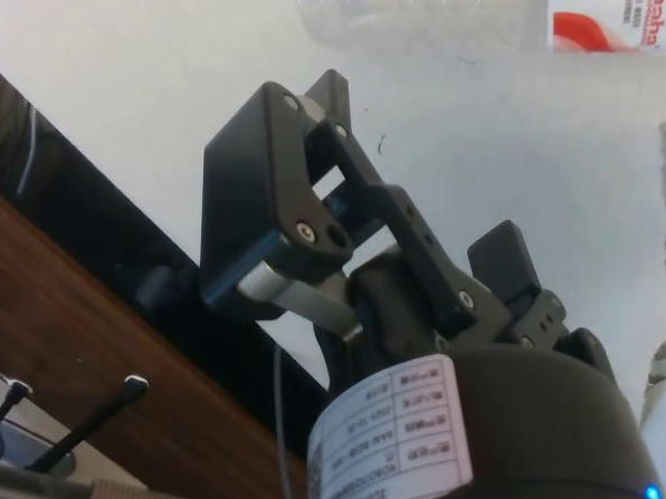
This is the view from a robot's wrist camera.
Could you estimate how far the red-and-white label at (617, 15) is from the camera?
10.1 in
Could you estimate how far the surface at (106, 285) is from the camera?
29.1 in
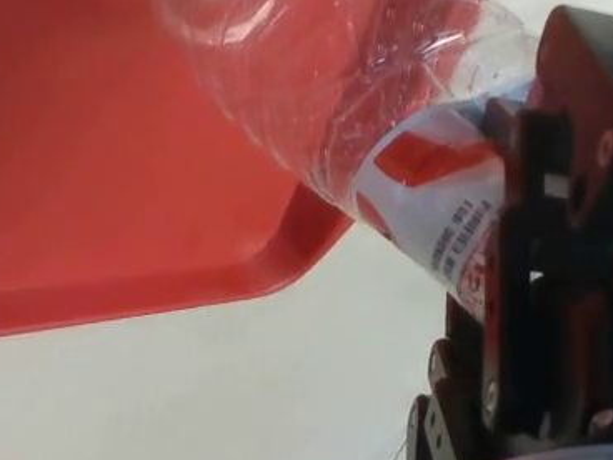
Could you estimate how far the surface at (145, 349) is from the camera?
16.4 in
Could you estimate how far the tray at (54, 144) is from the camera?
12.7 in
